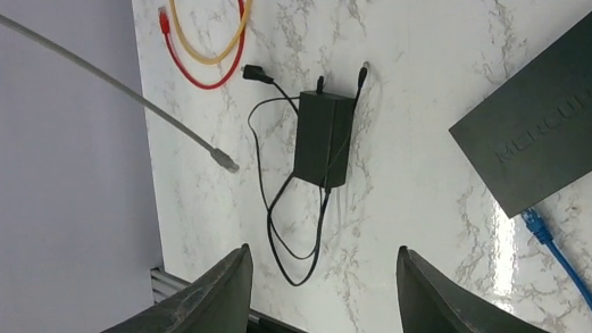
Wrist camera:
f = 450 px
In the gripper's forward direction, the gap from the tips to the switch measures 8 in.
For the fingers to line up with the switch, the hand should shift 8 in right.
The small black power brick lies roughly 15 in from the fingertips.
